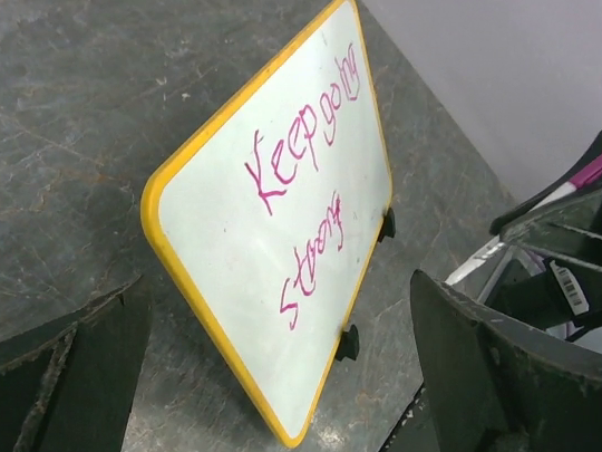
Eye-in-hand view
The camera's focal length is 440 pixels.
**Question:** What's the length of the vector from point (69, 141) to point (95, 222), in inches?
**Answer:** It's about 2.7 in.

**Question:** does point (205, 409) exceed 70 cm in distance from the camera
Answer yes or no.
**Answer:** no

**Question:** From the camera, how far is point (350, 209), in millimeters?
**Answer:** 369 mm, roughly.

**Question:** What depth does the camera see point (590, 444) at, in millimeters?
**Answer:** It's 68 mm away.

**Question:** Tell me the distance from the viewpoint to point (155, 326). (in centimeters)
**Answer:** 29.1 cm, roughly.

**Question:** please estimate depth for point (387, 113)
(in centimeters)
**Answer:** Close to 63.3 cm.

